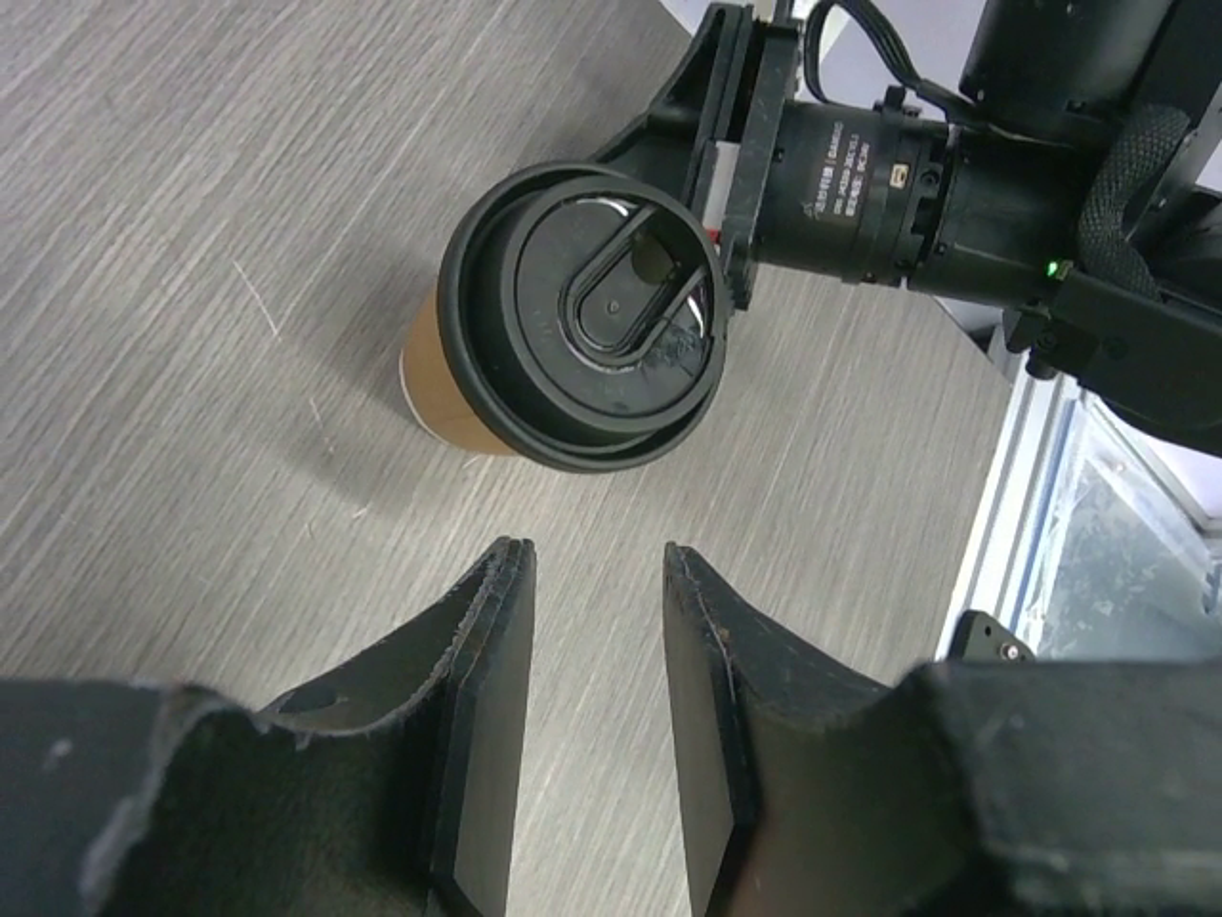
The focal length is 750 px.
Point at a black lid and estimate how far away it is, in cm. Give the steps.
Pixel: (583, 300)
Opposite edges: (442, 317), (726, 317)
Apparent size = 726 − 442 = 284 px
Real size ≈ 8.1 cm
Distance = focal length × real size ÷ apparent size = 750 × 8.1 ÷ 284 = 21.4 cm
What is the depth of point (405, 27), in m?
0.291
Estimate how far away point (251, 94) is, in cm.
25.9
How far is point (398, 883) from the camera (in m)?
0.063
